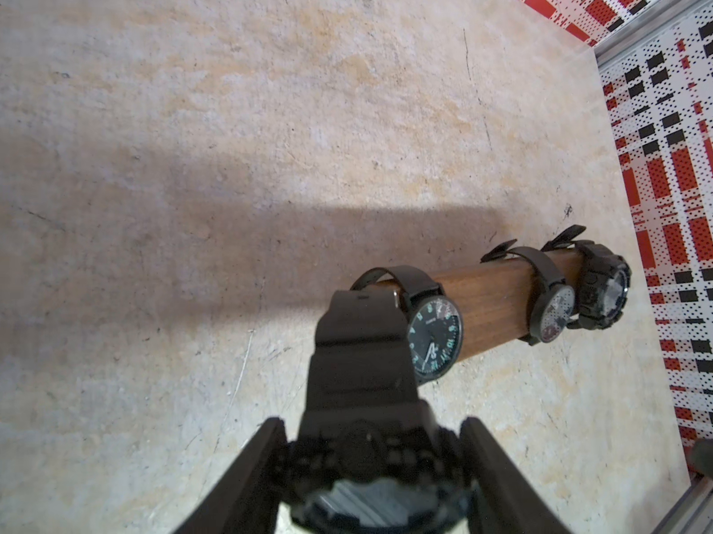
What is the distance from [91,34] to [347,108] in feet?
0.54

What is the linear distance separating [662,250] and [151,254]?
757 millimetres

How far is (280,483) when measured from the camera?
0.265ft

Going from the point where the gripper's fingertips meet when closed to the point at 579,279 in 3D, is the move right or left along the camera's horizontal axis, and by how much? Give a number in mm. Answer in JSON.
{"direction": "right", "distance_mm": 165}

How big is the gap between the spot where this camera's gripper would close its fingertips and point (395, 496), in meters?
0.03

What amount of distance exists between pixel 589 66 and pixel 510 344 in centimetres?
52.5

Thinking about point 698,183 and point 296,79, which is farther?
point 698,183

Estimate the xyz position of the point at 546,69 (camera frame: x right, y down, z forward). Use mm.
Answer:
(285, -278, 434)

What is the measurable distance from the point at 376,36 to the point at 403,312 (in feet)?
0.89

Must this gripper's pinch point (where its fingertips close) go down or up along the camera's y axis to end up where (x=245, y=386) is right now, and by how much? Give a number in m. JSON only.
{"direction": "down", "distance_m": 0.019}

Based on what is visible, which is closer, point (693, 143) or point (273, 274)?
point (273, 274)

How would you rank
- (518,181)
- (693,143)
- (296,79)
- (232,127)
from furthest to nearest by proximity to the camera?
(693,143) → (518,181) → (296,79) → (232,127)

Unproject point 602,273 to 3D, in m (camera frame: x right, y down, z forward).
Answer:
(0.182, 0.004, 0.214)

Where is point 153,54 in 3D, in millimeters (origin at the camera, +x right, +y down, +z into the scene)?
(-128, -126, 195)

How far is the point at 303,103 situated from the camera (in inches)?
9.38

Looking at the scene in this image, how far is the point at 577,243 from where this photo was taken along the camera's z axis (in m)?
0.23

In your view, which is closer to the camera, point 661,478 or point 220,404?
point 220,404

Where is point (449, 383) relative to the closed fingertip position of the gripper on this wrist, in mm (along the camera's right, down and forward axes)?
(77, 45, 164)

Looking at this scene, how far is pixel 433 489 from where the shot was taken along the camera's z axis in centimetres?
6.7

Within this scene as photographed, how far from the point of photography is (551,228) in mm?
370

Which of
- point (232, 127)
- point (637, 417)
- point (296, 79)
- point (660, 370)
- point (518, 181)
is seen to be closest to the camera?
point (232, 127)

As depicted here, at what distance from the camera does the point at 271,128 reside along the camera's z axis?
0.22 m

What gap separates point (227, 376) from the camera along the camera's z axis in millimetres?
185

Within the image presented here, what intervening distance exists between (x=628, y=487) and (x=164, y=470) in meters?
0.51

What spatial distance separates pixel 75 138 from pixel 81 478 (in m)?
0.16

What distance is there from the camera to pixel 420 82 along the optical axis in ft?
0.99

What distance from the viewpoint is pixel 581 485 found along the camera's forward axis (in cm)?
32.0
